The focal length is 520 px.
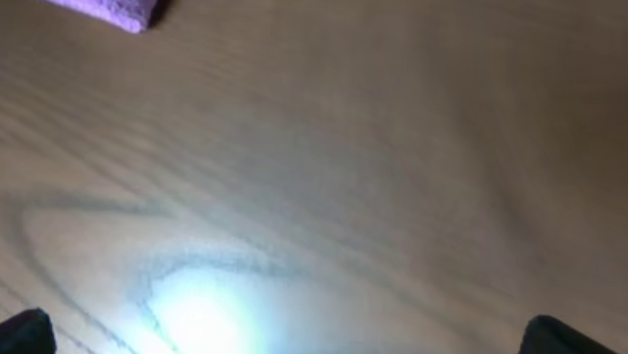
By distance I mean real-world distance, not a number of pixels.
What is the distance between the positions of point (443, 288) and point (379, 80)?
0.103 m

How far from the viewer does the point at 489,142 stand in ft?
0.797

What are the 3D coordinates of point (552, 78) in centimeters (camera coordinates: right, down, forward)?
(10.8, -4.5, 23.9)

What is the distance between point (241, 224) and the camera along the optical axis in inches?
10.39

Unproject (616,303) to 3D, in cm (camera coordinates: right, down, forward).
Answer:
(12.8, 5.4, 22.6)

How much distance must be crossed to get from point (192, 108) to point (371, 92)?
97 millimetres

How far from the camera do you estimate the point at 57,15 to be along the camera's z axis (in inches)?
11.84

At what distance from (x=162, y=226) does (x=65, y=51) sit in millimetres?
124

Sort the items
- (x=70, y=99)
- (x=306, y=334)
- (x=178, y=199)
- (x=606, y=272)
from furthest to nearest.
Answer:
(x=70, y=99) > (x=178, y=199) > (x=306, y=334) > (x=606, y=272)

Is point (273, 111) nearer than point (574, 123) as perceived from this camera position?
No

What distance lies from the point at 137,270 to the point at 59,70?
0.129 m

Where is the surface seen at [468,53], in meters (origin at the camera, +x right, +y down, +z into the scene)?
(0.073, -0.059, 0.248)

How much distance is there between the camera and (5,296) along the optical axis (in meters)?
0.290

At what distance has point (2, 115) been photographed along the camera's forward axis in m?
0.302

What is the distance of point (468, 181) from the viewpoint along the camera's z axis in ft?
0.797

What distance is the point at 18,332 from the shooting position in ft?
0.265

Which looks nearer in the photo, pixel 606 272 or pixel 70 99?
pixel 606 272

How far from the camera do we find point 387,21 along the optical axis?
0.846 feet

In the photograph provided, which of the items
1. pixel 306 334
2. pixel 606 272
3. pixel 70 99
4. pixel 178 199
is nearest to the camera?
pixel 606 272

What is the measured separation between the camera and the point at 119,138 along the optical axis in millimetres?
283

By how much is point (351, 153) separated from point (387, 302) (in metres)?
0.073

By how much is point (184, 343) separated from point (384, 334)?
0.336 feet

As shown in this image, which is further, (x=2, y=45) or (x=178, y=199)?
(x=2, y=45)
